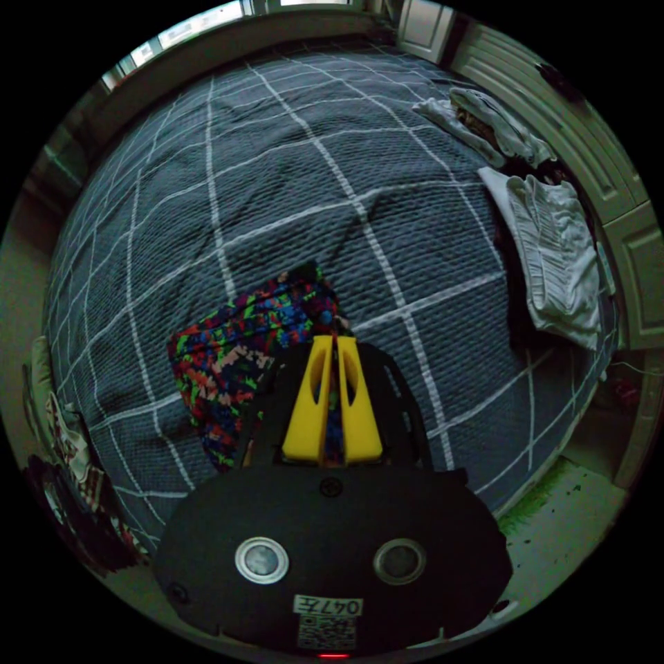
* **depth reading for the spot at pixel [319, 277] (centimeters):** 21.4
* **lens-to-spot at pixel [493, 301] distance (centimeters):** 22.7
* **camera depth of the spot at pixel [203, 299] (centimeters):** 21.8
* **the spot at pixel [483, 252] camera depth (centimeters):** 22.9
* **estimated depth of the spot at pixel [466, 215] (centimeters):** 23.0
